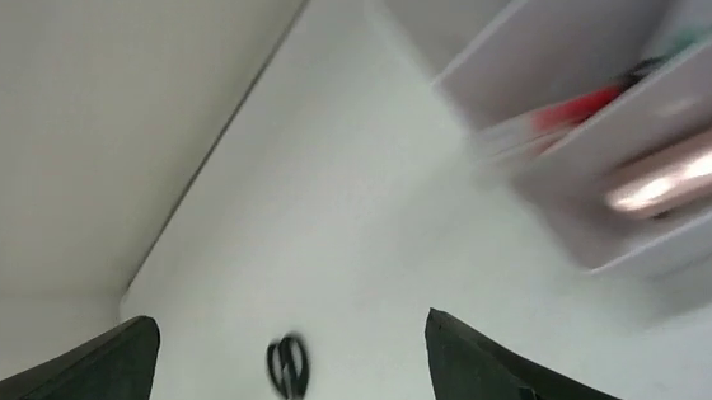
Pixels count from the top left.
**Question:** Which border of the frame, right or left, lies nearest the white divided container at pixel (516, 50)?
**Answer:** right

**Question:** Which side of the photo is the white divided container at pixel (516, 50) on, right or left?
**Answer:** right

